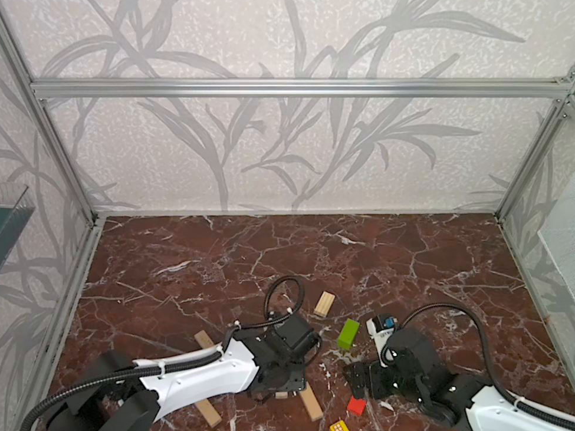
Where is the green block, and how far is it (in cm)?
(348, 332), 97.9 cm
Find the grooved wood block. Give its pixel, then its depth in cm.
(327, 299), 104.1 cm
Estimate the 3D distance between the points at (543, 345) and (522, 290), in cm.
15.1
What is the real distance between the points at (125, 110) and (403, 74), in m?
0.650
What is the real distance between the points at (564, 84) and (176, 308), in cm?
101.8
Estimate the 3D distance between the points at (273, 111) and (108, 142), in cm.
42.7
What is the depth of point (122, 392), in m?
0.501
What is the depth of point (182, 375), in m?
0.515
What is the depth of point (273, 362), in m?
0.631
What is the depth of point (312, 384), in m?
0.919
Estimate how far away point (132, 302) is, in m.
1.054
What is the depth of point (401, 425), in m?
0.863
